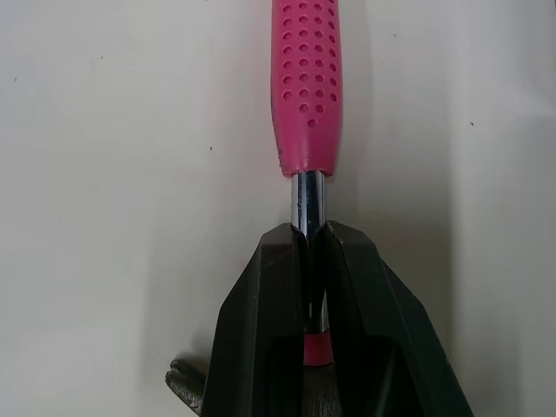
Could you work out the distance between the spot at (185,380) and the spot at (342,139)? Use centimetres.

I get 8.3 cm.

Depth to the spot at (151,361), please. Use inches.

Depth: 3.6 in.

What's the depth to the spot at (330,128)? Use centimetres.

Approximately 9.8 cm.

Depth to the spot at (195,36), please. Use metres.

The spot at (195,36) sits about 0.106 m away.

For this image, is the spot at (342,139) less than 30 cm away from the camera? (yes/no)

Yes.

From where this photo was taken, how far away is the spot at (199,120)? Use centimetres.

Estimated at 10.2 cm.

